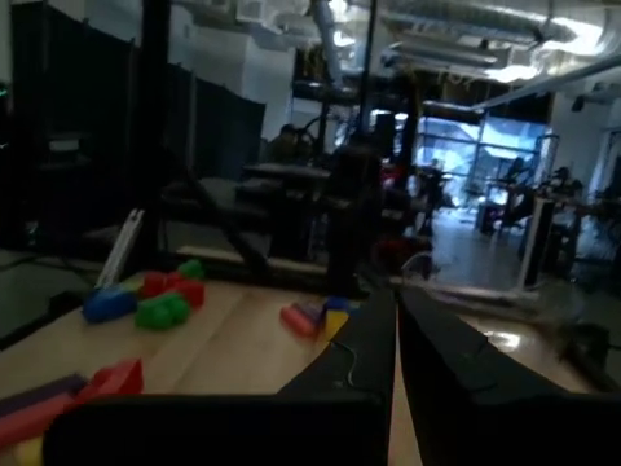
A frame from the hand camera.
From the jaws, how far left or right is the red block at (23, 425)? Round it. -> 28 centimetres left
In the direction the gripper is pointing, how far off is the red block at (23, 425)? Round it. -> 17 centimetres
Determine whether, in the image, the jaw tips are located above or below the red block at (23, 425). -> above
